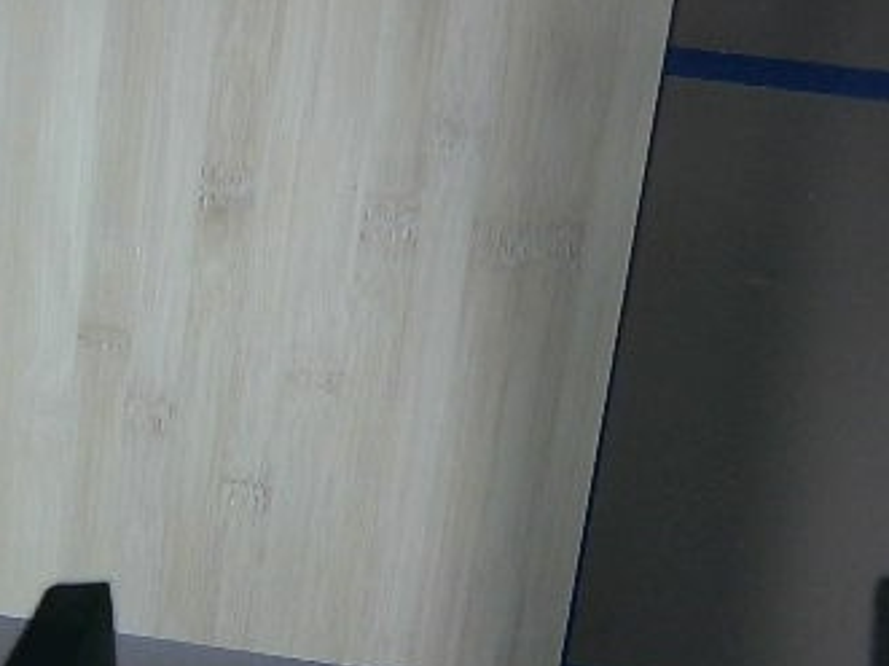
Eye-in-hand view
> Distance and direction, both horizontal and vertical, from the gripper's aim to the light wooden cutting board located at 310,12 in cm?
4.0 cm to the left, then 7.9 cm up
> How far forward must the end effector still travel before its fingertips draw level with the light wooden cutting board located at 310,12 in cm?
27.1 cm
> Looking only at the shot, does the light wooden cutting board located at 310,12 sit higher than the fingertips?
yes
